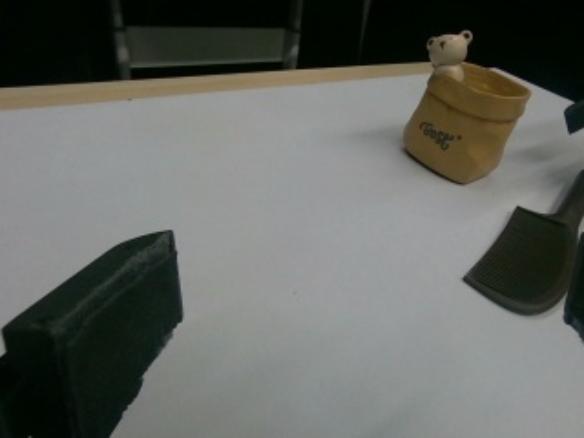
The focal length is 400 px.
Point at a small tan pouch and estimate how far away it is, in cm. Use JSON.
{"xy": [468, 114], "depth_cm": 29.6}
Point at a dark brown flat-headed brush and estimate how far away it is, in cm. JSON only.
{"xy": [521, 272], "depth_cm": 24.4}
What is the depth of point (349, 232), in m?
0.254
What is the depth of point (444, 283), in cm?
23.2
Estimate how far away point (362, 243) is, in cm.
24.7
